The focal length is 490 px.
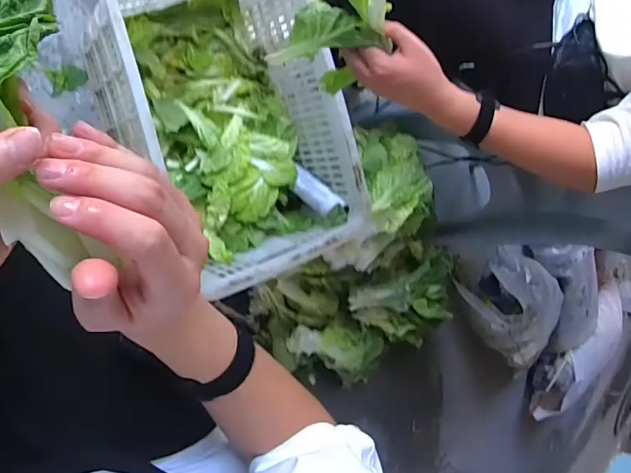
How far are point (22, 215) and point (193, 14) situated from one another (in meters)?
0.810

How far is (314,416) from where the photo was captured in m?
0.407

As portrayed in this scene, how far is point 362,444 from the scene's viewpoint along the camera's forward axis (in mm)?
389

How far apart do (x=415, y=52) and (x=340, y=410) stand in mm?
1053

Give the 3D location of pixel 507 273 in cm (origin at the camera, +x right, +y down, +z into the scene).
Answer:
(56.8, 12.6, 133.7)

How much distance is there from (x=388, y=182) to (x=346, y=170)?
100 mm

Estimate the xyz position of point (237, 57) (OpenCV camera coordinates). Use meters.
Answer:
(-0.148, -0.357, 0.920)

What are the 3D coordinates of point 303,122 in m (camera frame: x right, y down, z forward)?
(-0.019, -0.215, 0.911)

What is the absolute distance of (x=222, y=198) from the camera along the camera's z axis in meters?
0.833

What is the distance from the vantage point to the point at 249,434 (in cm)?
38.6

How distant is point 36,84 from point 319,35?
59.4 centimetres

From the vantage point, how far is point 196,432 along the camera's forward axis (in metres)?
0.420

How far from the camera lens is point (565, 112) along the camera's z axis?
0.726 metres

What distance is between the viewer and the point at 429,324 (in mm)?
1149

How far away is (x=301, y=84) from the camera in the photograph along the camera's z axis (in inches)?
34.74

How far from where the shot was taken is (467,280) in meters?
1.399
